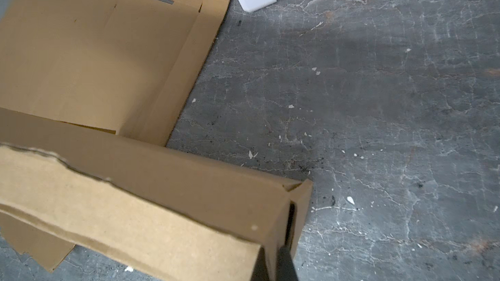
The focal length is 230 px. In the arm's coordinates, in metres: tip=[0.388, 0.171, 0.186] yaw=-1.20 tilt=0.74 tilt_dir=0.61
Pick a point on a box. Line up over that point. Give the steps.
Box: pixel (88, 69)
Spot straight below the gripper: (305, 212)
Gap right in the picture ~ -0.348 m
Gap up in the picture ~ 0.202 m
Picture right, in the arm's axes = (cos(yaw), sin(yaw)) = (cos(-1.20), sin(-1.20)) = (0.362, -0.932)
Picture up, in the arm's axes = (-sin(yaw), cos(yaw)) = (0.932, 0.362)
Move = gap right * picture right + gap up * picture up = -0.348 * (0.362, -0.932) + 0.202 * (0.932, 0.362) = (0.062, 0.397) m
New position = tip + move = (0.388, 0.171) + (0.062, 0.397) = (0.450, 0.568) m
Length of the move = sqrt(0.062**2 + 0.397**2) = 0.402 m
Lined up before the move (within 0.02 m)? 0.402 >= 0.02, so no
